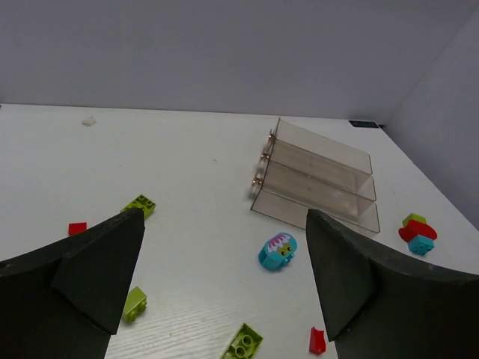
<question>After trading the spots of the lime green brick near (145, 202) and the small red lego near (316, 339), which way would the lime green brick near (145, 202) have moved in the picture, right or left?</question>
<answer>Right</answer>
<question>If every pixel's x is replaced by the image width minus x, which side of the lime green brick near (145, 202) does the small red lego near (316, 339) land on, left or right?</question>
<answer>Left</answer>
